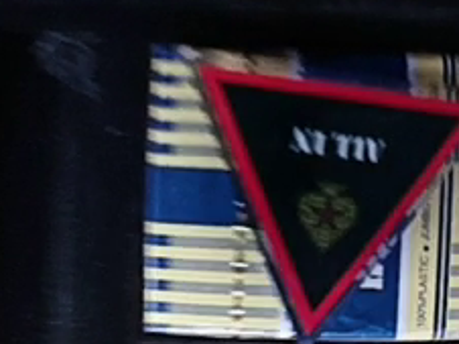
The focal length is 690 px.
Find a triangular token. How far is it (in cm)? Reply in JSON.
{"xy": [334, 157], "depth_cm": 14.1}
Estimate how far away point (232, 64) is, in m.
0.146
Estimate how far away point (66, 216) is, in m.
0.171
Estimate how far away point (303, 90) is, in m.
0.143
